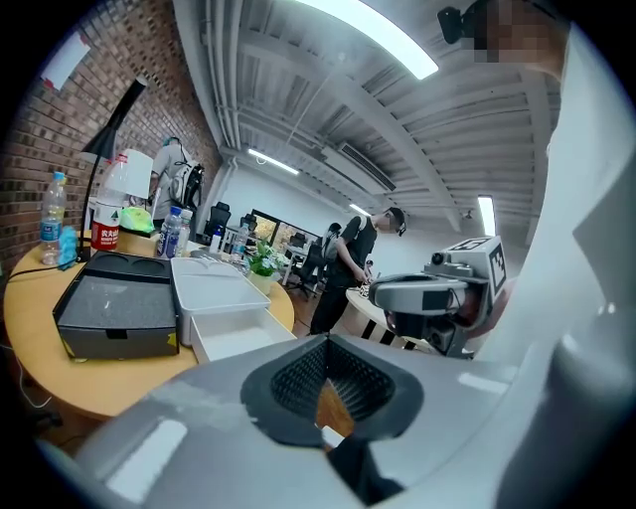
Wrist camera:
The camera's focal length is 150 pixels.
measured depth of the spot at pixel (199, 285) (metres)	0.3
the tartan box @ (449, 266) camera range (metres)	Not in frame.
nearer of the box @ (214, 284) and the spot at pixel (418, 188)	box @ (214, 284)
